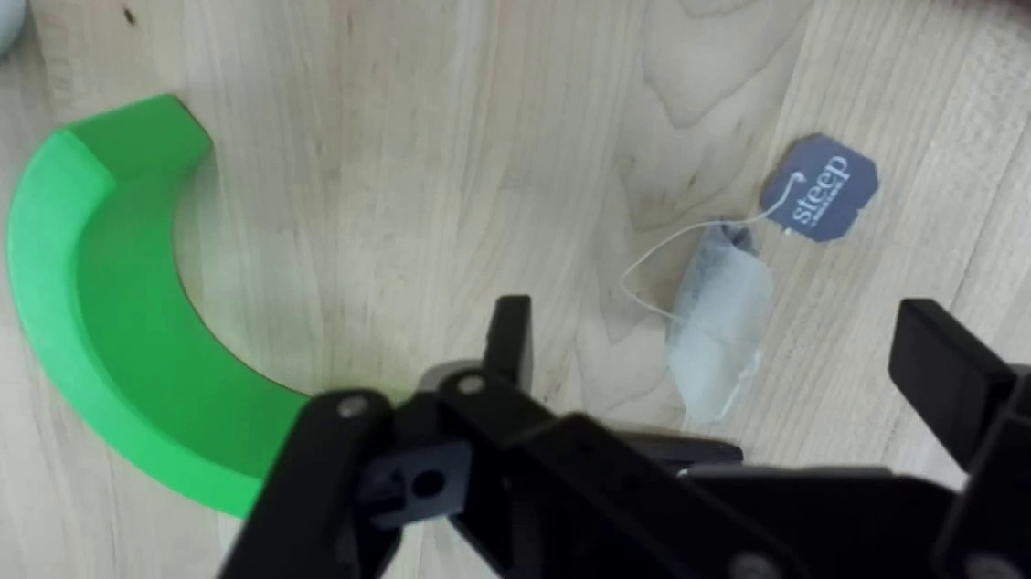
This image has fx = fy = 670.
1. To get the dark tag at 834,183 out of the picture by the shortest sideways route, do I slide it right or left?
right
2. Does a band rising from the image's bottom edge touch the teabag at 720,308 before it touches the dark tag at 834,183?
yes
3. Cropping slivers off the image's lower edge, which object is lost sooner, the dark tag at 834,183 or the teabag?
the teabag
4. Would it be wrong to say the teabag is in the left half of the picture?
yes
